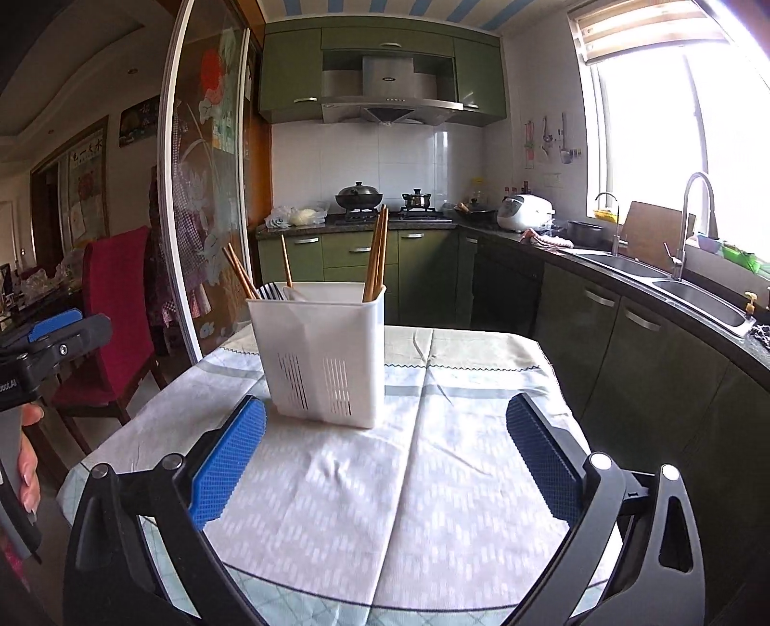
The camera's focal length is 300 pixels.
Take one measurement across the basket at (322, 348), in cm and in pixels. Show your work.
Actual size ≈ 16.0 cm
Edges: (315, 419), (316, 282)
Size in pixels = √((316 − 315)² + (419 − 282)²) = 137 px
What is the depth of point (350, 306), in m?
0.26
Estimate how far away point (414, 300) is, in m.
1.97
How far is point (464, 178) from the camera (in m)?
2.19
